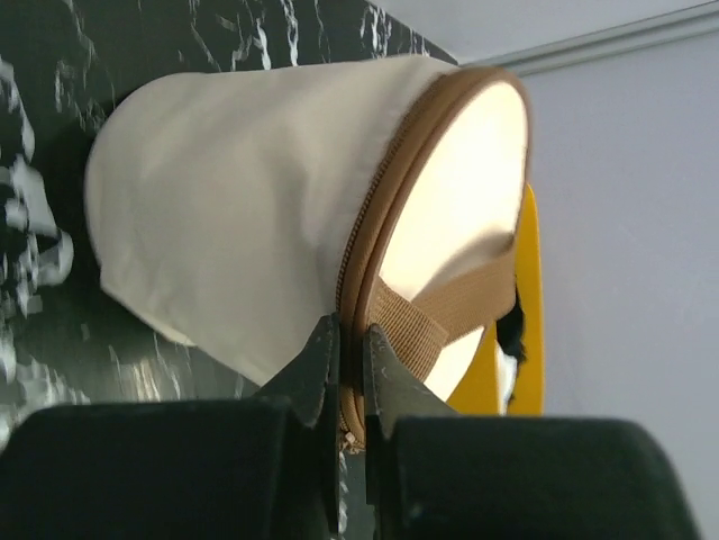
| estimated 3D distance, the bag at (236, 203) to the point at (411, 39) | 44.3cm. |
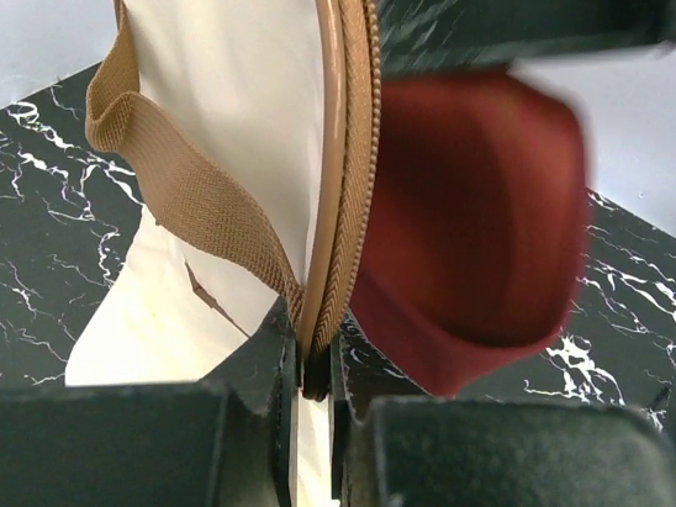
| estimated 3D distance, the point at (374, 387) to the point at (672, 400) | 49.6cm. |
